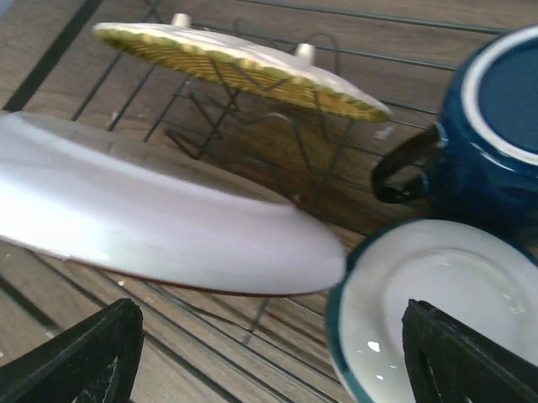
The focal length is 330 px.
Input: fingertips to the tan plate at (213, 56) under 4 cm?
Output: No.
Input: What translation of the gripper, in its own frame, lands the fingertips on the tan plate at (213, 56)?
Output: 2.3 cm left, then 6.9 cm up, then 6.6 cm forward.
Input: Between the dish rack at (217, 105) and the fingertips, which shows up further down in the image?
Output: The fingertips.
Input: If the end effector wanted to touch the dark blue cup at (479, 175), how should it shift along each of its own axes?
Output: 9.1 cm right, then 2.1 cm up, then 6.4 cm forward.
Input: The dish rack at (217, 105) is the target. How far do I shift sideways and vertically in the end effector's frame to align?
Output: 5.3 cm left, then 2.2 cm up.
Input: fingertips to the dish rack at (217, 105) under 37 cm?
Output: Yes.
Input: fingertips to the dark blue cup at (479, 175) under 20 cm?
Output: Yes.
